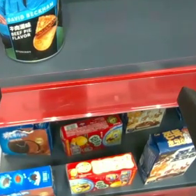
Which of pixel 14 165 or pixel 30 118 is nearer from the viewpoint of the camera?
pixel 30 118

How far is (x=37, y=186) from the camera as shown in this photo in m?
0.46

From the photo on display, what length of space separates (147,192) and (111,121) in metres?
0.19

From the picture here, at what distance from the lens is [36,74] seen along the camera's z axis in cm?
22.0

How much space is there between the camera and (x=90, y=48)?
0.25m

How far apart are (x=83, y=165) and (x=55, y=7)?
0.37 metres

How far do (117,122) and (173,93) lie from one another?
1.124 ft

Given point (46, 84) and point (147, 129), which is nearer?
point (46, 84)

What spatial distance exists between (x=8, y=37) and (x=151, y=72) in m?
0.14

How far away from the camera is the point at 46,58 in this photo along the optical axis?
0.758 ft

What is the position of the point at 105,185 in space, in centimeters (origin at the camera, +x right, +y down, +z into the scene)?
(1.7, 20.4, 53.2)

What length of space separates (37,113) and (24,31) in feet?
0.26

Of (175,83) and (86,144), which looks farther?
(86,144)

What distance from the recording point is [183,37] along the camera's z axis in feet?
0.86

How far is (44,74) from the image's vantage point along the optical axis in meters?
0.22

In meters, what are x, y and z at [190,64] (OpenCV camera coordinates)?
(0.092, -0.033, 0.241)

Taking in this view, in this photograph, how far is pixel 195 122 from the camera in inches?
4.54

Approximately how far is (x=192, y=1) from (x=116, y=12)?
0.10 m

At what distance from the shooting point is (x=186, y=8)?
11.97 inches

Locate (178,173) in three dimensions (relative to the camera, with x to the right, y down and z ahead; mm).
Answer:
(191, 183, 567)

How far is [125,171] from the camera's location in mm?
506
